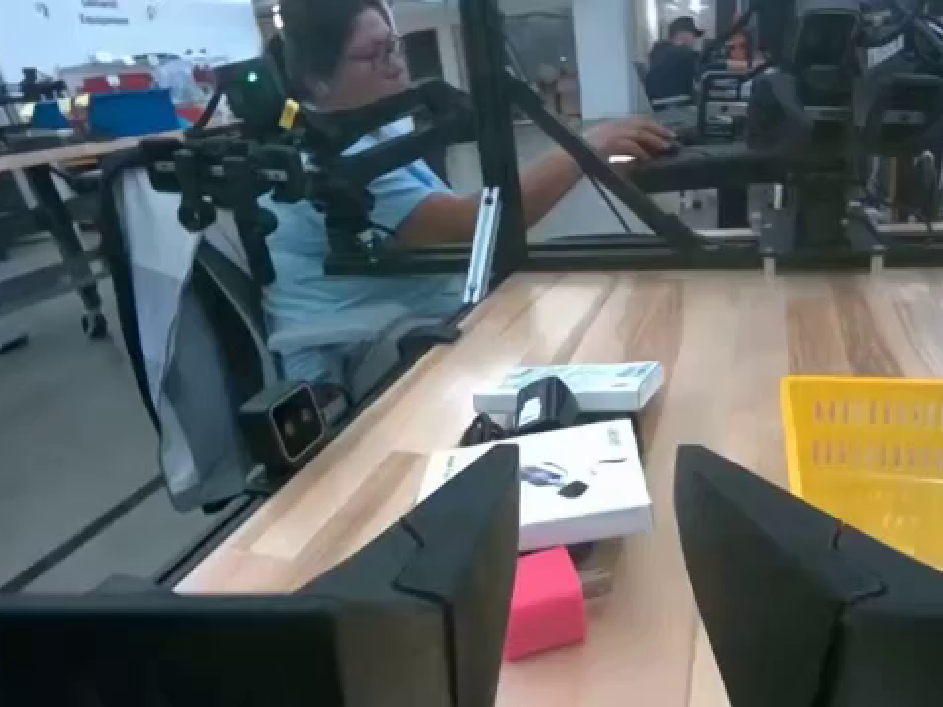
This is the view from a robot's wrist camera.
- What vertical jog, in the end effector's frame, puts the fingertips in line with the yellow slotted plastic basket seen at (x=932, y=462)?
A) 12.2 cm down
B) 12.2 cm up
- A
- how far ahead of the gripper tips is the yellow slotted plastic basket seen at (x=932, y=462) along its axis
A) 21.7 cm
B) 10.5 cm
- A
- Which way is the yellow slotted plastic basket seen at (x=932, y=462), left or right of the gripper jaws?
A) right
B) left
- A
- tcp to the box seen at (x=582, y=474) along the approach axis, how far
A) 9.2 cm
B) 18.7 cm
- B
